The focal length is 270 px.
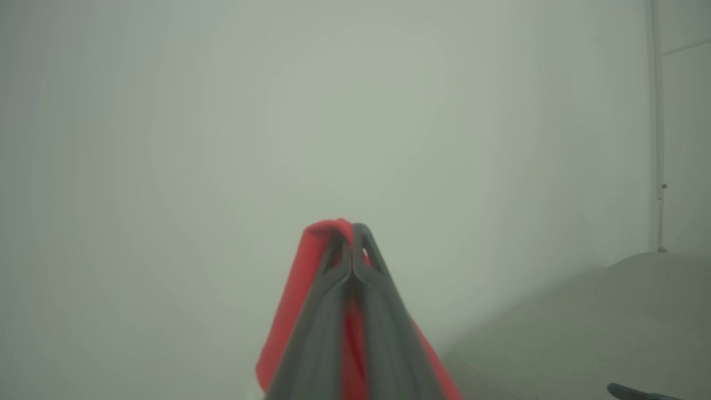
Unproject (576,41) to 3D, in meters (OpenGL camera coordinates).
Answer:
(0.718, 0.556, -0.852)

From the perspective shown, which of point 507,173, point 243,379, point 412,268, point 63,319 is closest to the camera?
point 63,319

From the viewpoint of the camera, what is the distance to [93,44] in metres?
0.398

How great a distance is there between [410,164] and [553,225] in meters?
0.619

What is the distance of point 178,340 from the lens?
0.489 metres

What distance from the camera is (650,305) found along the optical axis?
24.07 inches

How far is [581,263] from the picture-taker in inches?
40.11

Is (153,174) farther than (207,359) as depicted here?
No

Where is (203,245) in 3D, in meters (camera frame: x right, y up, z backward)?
(-0.286, -0.064, -0.495)

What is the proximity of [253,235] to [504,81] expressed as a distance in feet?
2.532

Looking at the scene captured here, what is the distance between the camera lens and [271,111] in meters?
0.523

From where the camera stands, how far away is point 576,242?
3.202 ft

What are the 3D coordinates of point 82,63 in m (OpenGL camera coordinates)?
(-0.432, 0.231, -0.395)

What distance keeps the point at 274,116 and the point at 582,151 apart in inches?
39.25

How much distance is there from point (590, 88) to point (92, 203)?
135.8 centimetres

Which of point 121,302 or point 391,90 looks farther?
point 391,90

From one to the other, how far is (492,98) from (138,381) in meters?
1.028

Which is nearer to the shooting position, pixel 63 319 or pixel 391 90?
pixel 63 319

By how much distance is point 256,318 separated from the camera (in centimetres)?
54.8

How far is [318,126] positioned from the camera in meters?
0.566

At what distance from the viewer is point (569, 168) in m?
0.876

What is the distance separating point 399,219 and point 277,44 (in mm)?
457

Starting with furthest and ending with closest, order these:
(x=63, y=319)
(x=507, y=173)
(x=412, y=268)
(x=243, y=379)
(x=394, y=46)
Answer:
(x=507, y=173) > (x=412, y=268) > (x=394, y=46) > (x=243, y=379) > (x=63, y=319)
